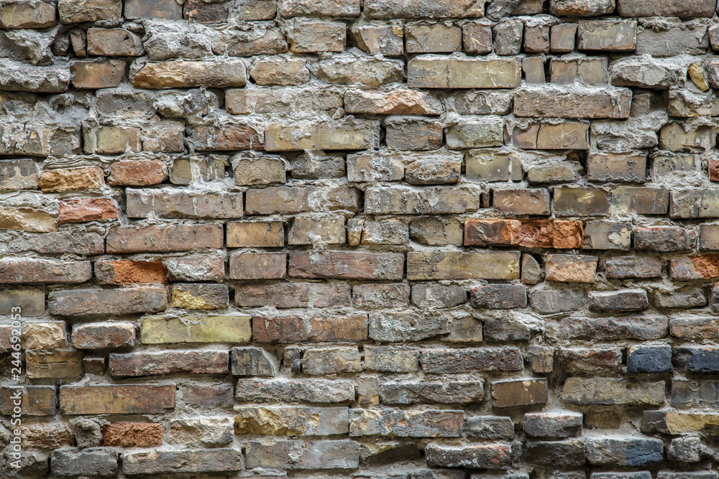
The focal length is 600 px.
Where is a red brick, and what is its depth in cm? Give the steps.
Location: (165, 238)
Edges: (106, 240), (223, 235)
Size in the image = √((223 − 106)² + (240 − 235)²) = 117 px
True size ≈ 24.9 cm
Depth = focal length × true size / size in the image = 600 × 24.9 / 117 = 127.7 cm
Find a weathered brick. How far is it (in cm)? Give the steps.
Location: (108, 301)
Edges: (47, 304), (167, 298)
Size in the image = √((167 − 47)² + (304 − 298)²) = 120 px
True size ≈ 25.6 cm
Depth = focal length × true size / size in the image = 600 × 25.6 / 120 = 128.0 cm
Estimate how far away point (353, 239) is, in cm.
128.9
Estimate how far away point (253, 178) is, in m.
1.286
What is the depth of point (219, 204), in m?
1.284
